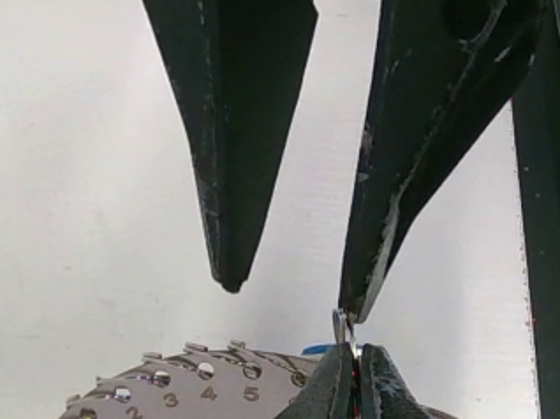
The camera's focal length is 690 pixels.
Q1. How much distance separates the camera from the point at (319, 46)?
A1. 15 inches.

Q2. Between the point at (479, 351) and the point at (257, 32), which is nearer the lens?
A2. The point at (257, 32).

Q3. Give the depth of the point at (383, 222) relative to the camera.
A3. About 5 inches.

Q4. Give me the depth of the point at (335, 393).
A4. Its depth is about 4 inches.

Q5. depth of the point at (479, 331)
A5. Looks like 10 inches.

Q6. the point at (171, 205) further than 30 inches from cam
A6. No

